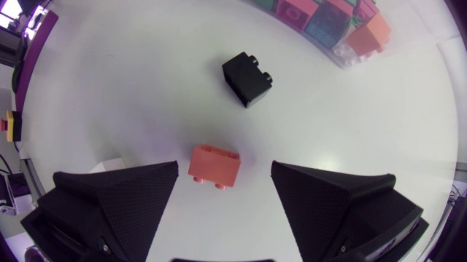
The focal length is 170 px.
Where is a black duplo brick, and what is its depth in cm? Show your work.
Position in the image: (248, 77)
Edges: (232, 57), (261, 97)
Size in pixels = √((261 - 232)² + (97 - 57)²) = 49 px
True size ≈ 3.3 cm
Distance from the camera = focal length · true size / size in pixels = 170 · 3.3 / 49 = 11.4 cm
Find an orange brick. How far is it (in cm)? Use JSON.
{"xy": [214, 164], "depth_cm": 10.3}
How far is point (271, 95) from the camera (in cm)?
13.4
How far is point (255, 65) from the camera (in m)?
0.105
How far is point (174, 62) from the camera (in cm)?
14.2
